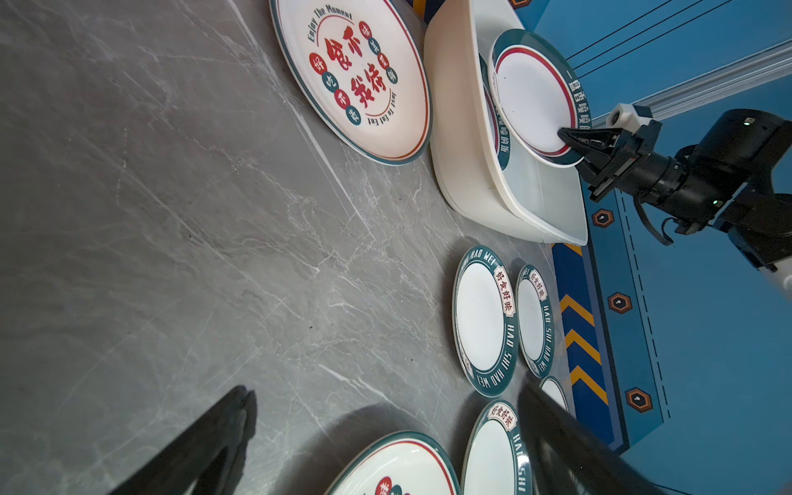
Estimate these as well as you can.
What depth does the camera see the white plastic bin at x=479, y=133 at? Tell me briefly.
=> Somewhere near 29.1 centimetres.
